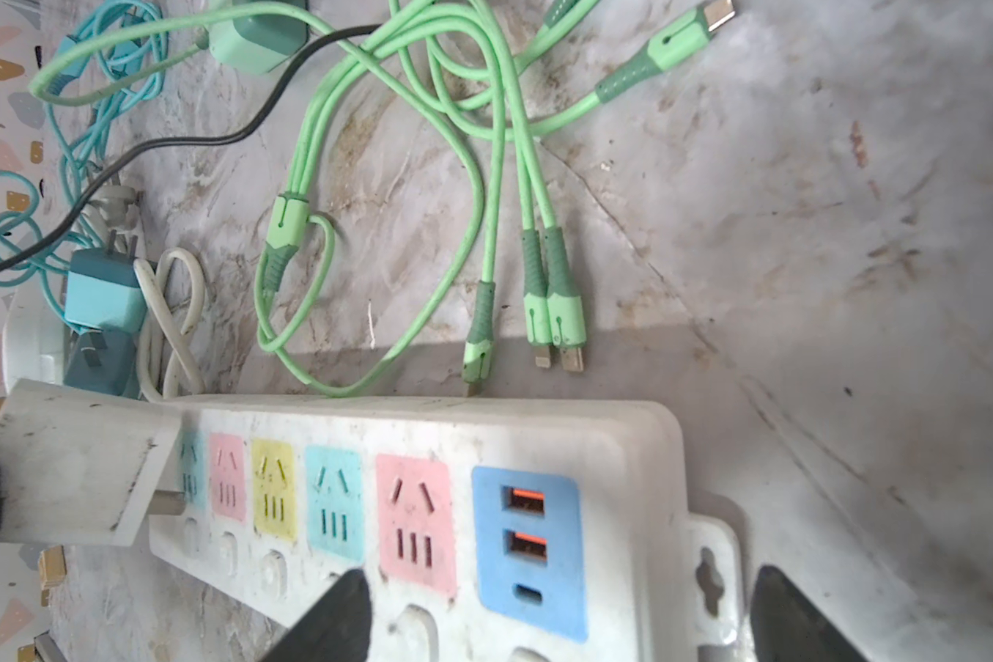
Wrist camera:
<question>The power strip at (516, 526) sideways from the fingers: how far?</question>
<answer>Left 0.012m.</answer>
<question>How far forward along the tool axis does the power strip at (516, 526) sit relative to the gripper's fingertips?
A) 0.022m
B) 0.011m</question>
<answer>A)</answer>
